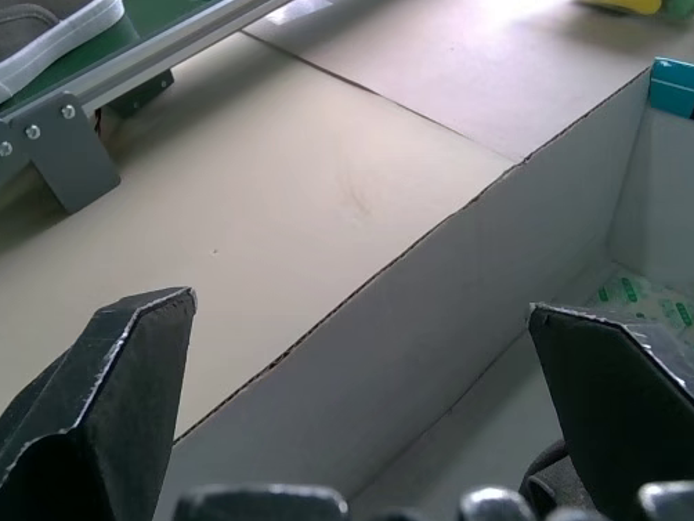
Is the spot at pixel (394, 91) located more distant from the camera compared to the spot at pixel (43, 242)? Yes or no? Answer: yes
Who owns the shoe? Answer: The photo can't show who owns it.
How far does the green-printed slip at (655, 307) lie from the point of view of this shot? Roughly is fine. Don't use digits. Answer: two hundred seventy-five millimetres
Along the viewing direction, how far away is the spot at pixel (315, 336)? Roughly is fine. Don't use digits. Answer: one hundred forty-nine millimetres
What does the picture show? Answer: Dark gripper jaws are over an open cardboard box on a pale surface, with part of a shoe on a green conveyor-like platform at the upper left.
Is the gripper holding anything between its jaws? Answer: No, nothing is between them.
